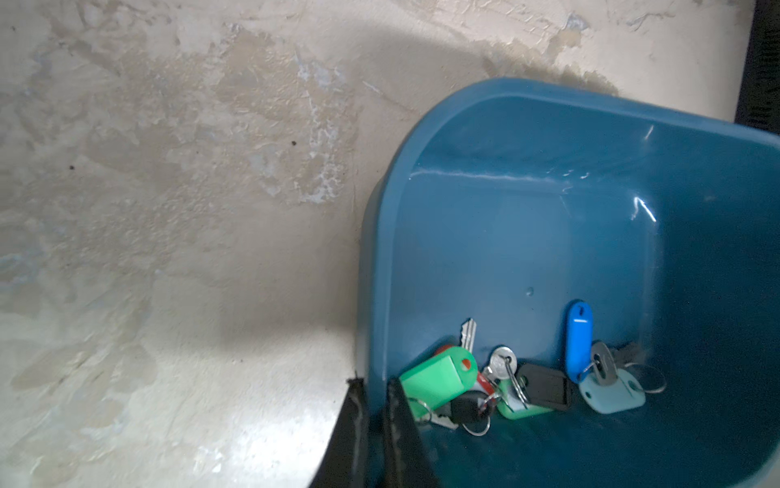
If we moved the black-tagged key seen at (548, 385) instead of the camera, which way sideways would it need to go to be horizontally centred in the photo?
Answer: left
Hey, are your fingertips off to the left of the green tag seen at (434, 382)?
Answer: yes
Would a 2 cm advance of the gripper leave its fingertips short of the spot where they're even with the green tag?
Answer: yes
